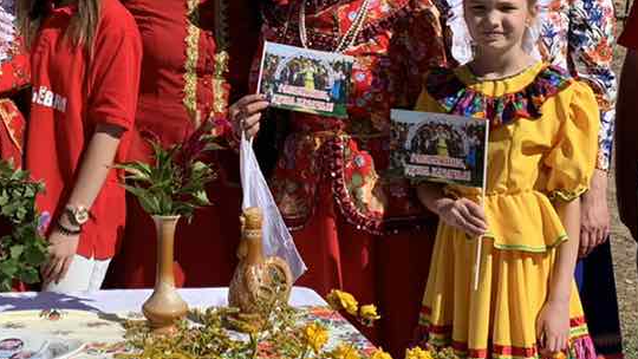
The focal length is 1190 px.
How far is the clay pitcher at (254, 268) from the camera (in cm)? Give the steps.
Opposite edges: (259, 211), (239, 326)
Physical span ≈ 28.4 cm
Span in the image = sqrt((259 - 239)^2 + (326 - 211)^2) = 117 px
Depth = focal length * physical span / span in the image = 1190 * 28.4 / 117 = 288.9 cm
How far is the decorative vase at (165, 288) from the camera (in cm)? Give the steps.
Opposite edges: (164, 215), (164, 329)
Physical span ≈ 28.4 cm
Span in the image = 329 - 215 = 114 px
Depth = focal length * physical span / span in the image = 1190 * 28.4 / 114 = 296.5 cm
